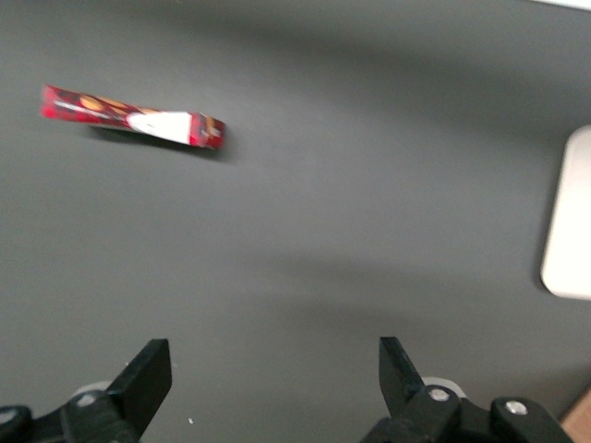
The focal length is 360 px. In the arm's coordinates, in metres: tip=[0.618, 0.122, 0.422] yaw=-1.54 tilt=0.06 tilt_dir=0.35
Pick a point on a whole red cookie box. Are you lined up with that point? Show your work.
Whole red cookie box: pixel (129, 116)
Where the gripper would land: (294, 230)
Error right in the image ≈ -0.206 m
Error up in the image ≈ 0.163 m
Image right, in the arm's axes = (cos(yaw), sin(yaw)) = (cos(-1.54), sin(-1.54)) = (0.031, -1.000)
Image up, in the arm's axes = (-sin(yaw), cos(yaw)) = (1.000, 0.031)
Move = error right * image right + error up * image up = -0.206 * (0.031, -1.000) + 0.163 * (1.000, 0.031) = (0.157, 0.211) m
New position = tip + move = (0.618, 0.122) + (0.157, 0.211) = (0.775, 0.333) m
Distance to move = sqrt(0.157^2 + 0.211^2) = 0.263 m
Lined up (within 0.02 m)? 0.263 >= 0.02, so no
